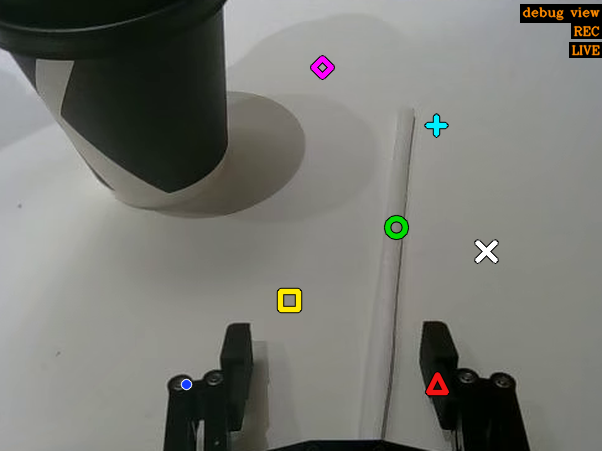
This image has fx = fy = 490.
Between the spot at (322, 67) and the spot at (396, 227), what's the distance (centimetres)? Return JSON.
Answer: {"result_cm": 13.2}
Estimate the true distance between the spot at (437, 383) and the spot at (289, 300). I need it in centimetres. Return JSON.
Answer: {"result_cm": 6.7}
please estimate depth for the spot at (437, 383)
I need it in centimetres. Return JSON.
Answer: {"result_cm": 15.0}
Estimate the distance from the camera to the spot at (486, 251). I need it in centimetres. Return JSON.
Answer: {"result_cm": 20.7}
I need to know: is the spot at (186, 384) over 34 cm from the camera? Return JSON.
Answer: {"result": false}
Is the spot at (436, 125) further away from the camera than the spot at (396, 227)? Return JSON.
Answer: {"result": true}
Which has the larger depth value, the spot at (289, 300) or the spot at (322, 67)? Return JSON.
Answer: {"result": "spot at (322, 67)"}
